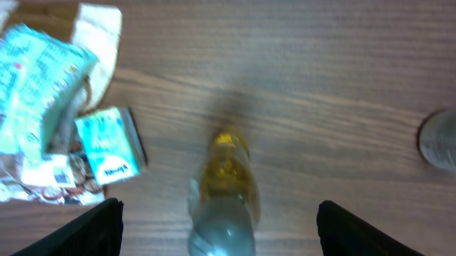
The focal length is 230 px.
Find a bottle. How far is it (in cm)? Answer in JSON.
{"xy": [437, 131], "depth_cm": 22.7}
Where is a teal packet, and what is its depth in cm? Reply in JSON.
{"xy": [107, 131], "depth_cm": 23.9}
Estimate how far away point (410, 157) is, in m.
0.26
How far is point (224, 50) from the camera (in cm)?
25.1
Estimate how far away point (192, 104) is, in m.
0.26
